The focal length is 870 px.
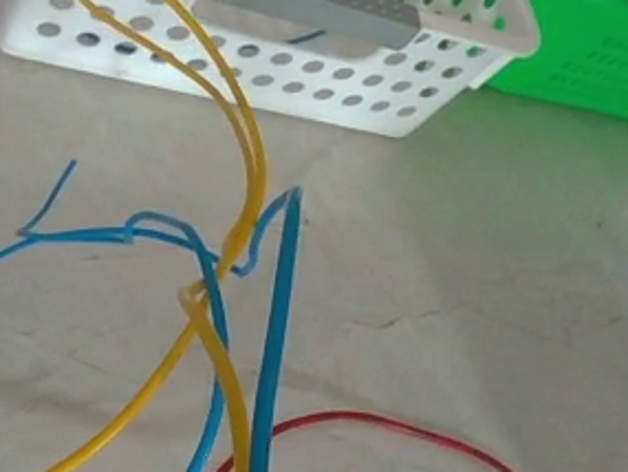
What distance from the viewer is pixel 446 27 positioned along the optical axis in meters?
0.33

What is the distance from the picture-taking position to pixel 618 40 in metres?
0.42

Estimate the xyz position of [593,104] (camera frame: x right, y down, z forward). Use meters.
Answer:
(0.153, -0.072, 0.491)

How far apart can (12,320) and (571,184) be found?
314mm

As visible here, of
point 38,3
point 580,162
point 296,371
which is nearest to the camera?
point 38,3

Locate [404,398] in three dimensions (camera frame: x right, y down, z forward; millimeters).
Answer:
(35, 64, 344)

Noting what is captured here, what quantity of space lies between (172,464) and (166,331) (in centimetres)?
4.7

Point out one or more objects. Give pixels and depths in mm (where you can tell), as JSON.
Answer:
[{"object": "white basket", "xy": [212, 78], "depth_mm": 348}, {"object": "blue cable", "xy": [274, 373]}]

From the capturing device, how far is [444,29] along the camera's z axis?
328 millimetres

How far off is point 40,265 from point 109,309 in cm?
2.8

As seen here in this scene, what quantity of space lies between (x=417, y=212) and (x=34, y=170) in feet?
0.58

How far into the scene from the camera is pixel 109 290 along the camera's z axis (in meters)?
0.30

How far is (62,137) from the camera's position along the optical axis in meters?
0.32

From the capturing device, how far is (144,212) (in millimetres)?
320

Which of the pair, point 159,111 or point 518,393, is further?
point 518,393

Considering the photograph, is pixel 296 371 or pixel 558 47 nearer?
pixel 296 371

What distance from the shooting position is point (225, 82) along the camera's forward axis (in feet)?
1.15

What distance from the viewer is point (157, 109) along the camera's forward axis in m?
0.35
